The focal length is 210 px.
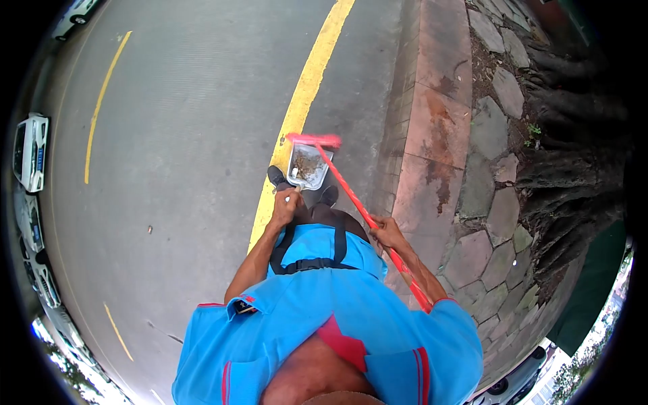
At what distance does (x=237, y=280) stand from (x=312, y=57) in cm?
142.4

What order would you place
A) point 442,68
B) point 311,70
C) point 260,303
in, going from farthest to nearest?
point 311,70, point 442,68, point 260,303

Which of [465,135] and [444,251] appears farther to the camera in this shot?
[444,251]

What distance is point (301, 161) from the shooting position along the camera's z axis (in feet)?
4.34

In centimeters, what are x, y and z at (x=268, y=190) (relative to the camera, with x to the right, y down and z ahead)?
(-36.2, -4.8, 134.7)

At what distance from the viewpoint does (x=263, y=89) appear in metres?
1.24

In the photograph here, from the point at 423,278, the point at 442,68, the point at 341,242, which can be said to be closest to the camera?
the point at 423,278

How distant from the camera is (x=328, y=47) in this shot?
3.947 feet

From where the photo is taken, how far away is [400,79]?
1.08 meters

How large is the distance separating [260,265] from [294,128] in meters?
1.03

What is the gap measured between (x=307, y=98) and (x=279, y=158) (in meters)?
0.44

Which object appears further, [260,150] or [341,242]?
[260,150]

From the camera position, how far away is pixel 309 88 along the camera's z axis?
4.093ft

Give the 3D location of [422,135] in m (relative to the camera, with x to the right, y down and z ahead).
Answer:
(0.501, -0.312, 0.926)

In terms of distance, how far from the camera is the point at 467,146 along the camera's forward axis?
95.9 cm

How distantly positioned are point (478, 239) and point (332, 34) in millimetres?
1736

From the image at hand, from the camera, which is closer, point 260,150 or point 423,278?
point 423,278

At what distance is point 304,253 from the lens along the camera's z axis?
0.47 metres

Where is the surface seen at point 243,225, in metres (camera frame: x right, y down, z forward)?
(-0.571, 0.194, 1.407)

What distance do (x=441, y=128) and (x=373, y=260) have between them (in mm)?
829

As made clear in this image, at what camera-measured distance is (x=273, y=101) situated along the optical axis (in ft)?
4.11

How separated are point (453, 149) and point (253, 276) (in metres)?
1.11

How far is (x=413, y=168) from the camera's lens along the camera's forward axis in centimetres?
95.9
